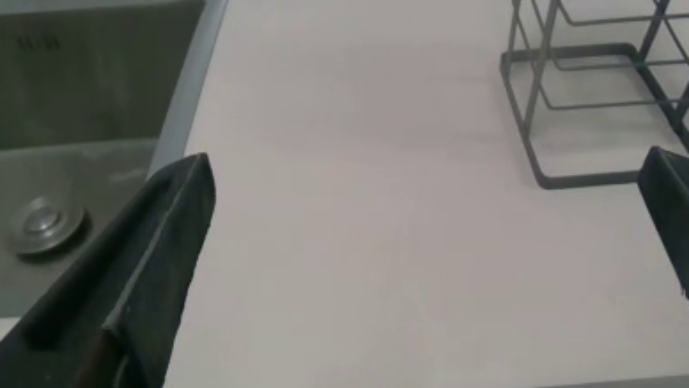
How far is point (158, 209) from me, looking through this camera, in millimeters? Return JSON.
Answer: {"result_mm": 107}
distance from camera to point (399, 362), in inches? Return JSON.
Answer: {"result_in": 12.7}
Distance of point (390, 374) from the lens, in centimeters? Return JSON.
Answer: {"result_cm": 32.0}
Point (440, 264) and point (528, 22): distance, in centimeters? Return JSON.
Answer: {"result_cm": 30.2}
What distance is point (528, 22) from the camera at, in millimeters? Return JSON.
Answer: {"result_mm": 546}
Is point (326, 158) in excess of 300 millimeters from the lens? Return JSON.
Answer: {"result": true}
